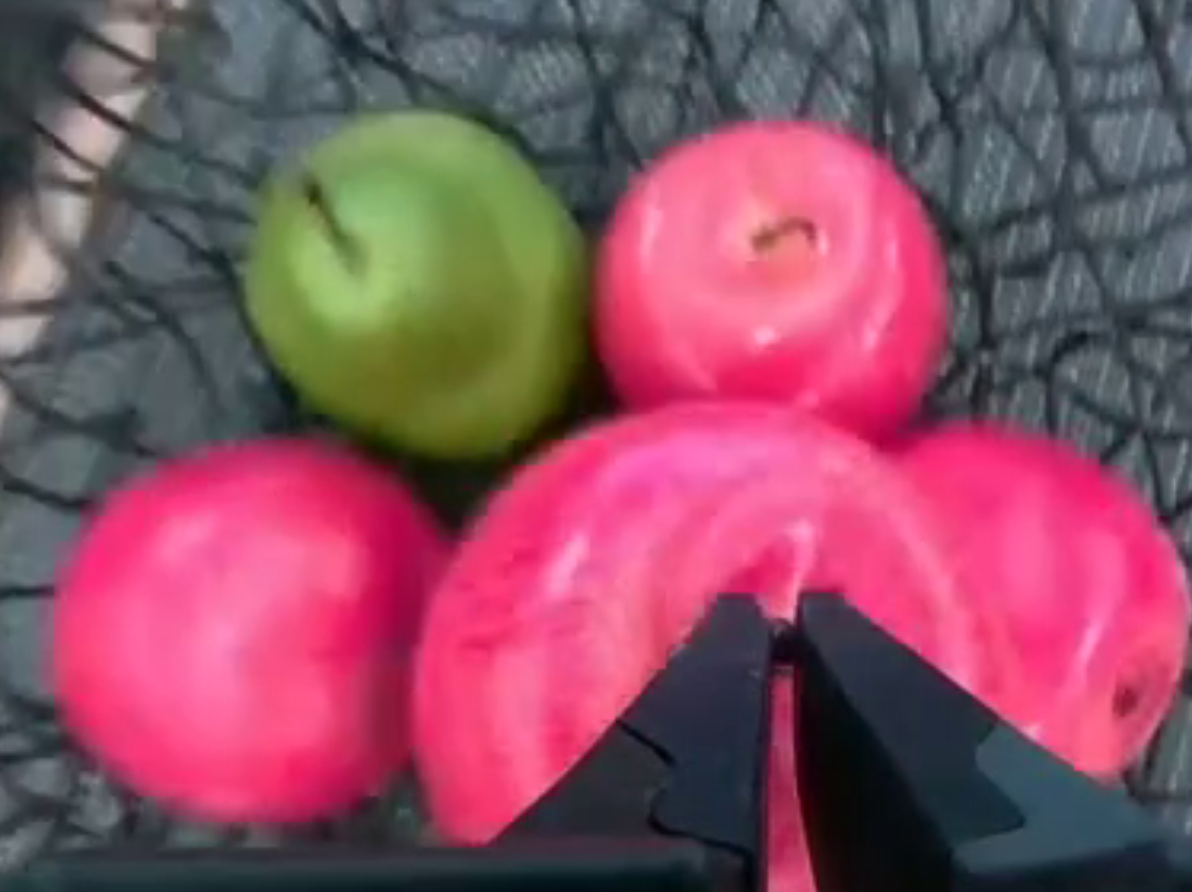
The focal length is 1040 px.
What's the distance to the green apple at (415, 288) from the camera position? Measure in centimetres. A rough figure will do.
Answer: Roughly 20 cm.
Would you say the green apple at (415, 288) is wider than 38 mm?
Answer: Yes.
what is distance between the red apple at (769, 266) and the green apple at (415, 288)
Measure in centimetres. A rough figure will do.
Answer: Roughly 7 cm.
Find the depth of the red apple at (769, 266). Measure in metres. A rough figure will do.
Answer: Roughly 0.21 m.
